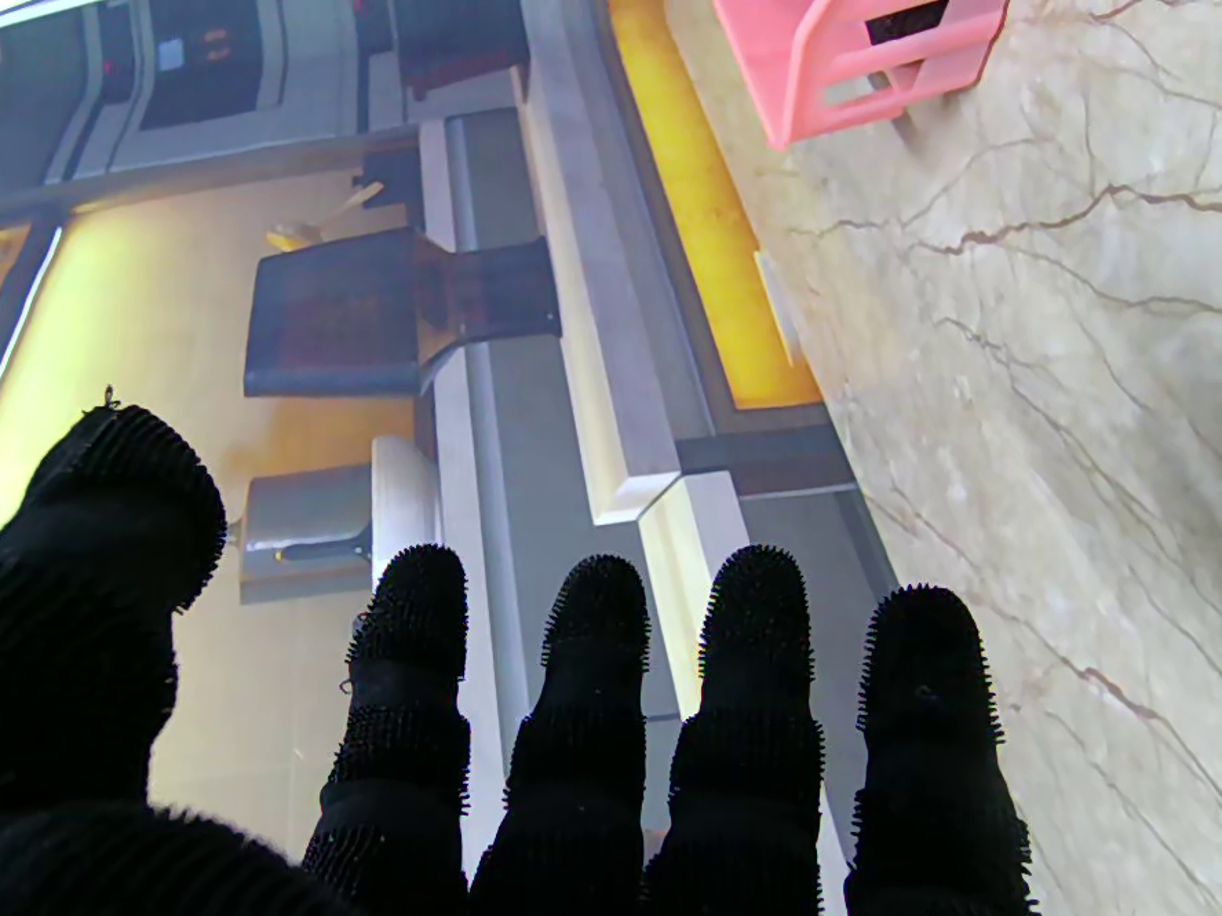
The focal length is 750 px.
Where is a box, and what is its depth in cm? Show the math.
Location: (858, 55)
Opposite edges: (743, 75), (981, 75)
Size in pixels = 981 - 743 = 238 px
Physical size ≈ 8.8 cm
Depth = focal length × physical size / size in pixels = 750 × 8.8 / 238 = 27.7 cm
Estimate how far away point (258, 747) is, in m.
0.43
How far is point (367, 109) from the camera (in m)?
0.77
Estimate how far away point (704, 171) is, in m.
0.68
